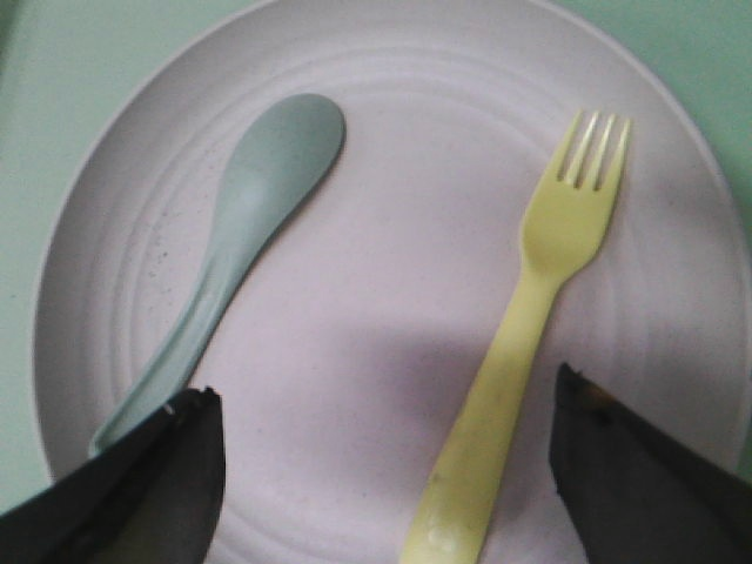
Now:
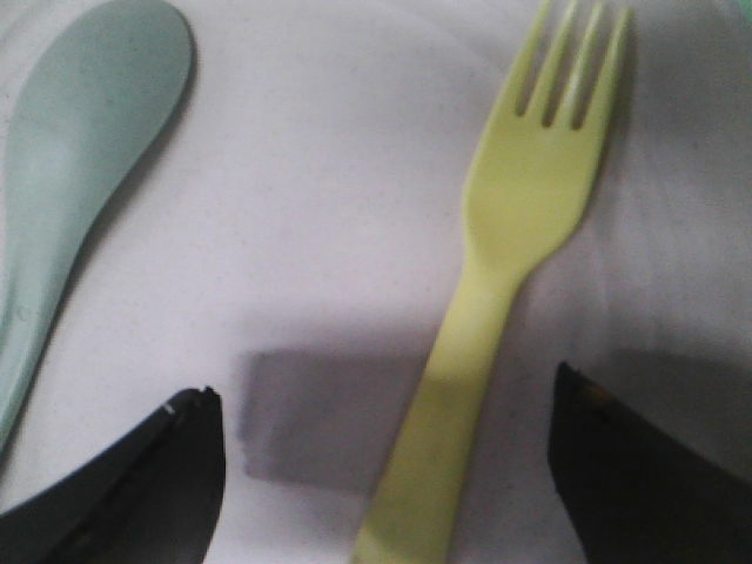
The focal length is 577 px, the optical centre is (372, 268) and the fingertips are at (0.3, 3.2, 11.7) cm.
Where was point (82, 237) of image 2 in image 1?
[262, 243]
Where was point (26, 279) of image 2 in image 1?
[218, 269]
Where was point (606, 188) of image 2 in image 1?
[616, 231]
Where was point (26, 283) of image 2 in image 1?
[217, 272]
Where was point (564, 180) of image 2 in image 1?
[588, 223]
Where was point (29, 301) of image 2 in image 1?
[218, 284]
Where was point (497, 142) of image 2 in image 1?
[544, 196]
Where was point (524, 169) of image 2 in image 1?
[562, 214]
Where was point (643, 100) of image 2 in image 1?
[640, 177]
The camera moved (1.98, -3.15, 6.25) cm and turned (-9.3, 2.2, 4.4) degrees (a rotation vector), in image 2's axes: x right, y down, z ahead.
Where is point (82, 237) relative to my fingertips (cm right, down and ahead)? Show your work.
Match in image 1: (262, 243)
Lens distortion: small
Corrected for the turn = (262, 243) rotated by (9.3, -2.2, -4.4) degrees = (231, 157)
Disparity in x = 231 - 82 = 149 px
Pixels from centre = 231 - 372 = -141 px
Depth = (focal length · move right - pixels from centre · move ahead) / disparity = (577 · 1.98 - (-141) · 6.25) / 149 = (1142.46 - (-881.25)) / 149 = 2023.71 / 149 = 13.6 cm
Right of the camera = (x - centre x) · depth / focal length = (82 - 372) · 13.6 / 577 = -6.8 cm
Down from the camera = (y - centre y) · depth / focal length = (237 - 268) · 13.6 / 577 = -0.7 cm
Offset = (right, down, depth) - fingertips = (-6.8, -0.7, 13.6) - (0.3, 3.2, 11.7) = (-7.1, -3.9, 1.9) cm
Would closing now pinch that exact spot? no
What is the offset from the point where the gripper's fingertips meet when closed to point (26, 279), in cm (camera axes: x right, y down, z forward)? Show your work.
Match in image 1: (218, 269)
Lens distortion: small
Corrected for the turn = (218, 269) rotated by (9.3, -2.2, -4.4) degrees = (189, 187)
Disparity in x = 189 - 26 = 163 px
Pixels from centre = 189 - 372 = -183 px
Depth = (focal length · move right - pixels from centre · move ahead) / disparity = (577 · 1.98 - (-183) · 6.25) / 163 = (1142.46 - (-1143.75)) / 163 = 2286.21 / 163 = 14.0 cm
Right of the camera = (x - centre x) · depth / focal length = (26 - 372) · 14.0 / 577 = -8.4 cm
Down from the camera = (y - centre y) · depth / focal length = (279 - 268) · 14.0 / 577 = 0.3 cm
Offset = (right, down, depth) - fingertips = (-8.4, 0.3, 14.0) - (0.3, 3.2, 11.7) = (-8.7, -2.9, 2.3) cm
Would closing now pinch that exact spot? no
